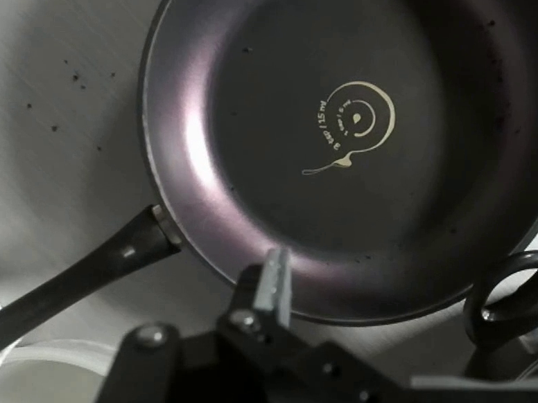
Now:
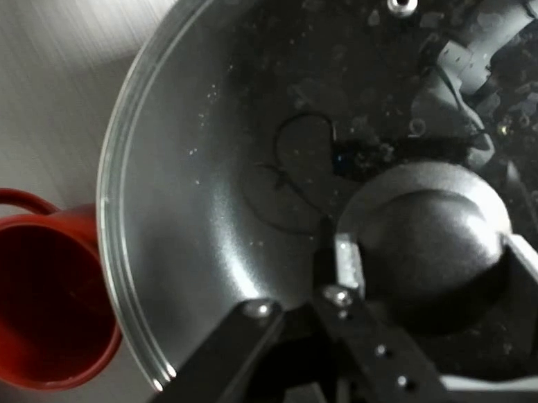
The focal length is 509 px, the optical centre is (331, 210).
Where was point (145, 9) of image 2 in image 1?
[370, 332]
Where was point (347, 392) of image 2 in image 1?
on the gripper
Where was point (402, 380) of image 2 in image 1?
on the gripper
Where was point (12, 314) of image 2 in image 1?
out of view
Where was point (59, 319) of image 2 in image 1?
out of view
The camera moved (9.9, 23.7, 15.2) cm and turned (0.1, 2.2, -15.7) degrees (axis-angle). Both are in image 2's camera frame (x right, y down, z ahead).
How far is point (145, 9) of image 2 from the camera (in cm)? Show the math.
Same point in image 1: (370, 332)
Lens distortion: small
With the camera's turn undone = (370, 332) rotated by (-0.1, -2.2, 15.7) degrees = (316, 336)
Disparity in y = 336 - 9 = 327 px
Pixels from centre = 336 - 210 = 126 px
Depth = (focal length * move down - pixels from centre * move ahead) / disparity = (509 * 23.7 - 126 * 15.2) / 327 = (12063.3 - 1915.2) / 327 = 10148.1 / 327 = 31.0 cm
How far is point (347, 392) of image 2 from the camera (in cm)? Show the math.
Same point in image 1: it moves with the camera, so can't triangulate
Depth: about 10.5 cm
